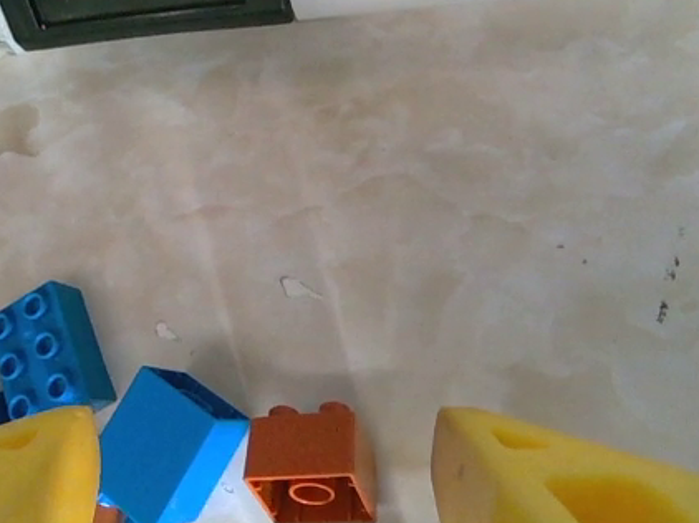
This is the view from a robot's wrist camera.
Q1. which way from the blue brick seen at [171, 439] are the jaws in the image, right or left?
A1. right

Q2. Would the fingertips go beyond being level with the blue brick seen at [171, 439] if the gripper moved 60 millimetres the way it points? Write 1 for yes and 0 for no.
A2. 0

